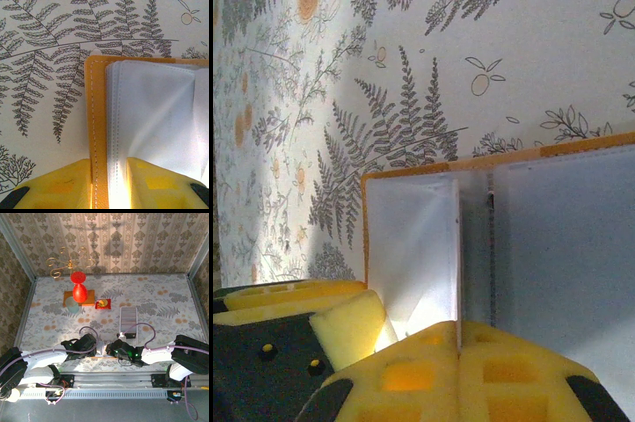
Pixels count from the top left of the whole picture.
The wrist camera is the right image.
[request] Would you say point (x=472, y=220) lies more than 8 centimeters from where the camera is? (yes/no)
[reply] Yes.
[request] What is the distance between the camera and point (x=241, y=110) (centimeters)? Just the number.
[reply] 39.6
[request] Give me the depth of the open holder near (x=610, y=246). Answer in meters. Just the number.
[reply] 0.086
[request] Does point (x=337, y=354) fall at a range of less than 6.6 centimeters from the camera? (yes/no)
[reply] No.
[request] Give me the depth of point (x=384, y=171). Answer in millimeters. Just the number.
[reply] 177
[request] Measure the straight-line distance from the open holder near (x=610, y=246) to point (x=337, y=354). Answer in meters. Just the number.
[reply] 0.100
